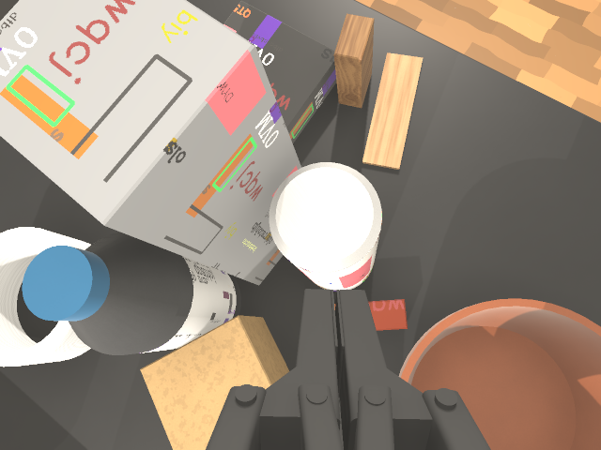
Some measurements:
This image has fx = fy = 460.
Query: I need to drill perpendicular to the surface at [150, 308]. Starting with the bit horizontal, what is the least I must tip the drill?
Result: About 28 degrees
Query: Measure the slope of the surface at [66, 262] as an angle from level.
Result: About 0 degrees
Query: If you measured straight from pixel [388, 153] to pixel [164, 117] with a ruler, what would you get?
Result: About 9 inches
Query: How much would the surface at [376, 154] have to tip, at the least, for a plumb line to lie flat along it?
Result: About 90 degrees
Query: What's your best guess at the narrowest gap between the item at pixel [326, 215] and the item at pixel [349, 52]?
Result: About 4 inches
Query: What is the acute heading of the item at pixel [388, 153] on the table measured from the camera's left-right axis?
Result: About 76 degrees
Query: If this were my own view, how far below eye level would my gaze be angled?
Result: About 76 degrees
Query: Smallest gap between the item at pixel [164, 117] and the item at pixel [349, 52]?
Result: About 3 inches
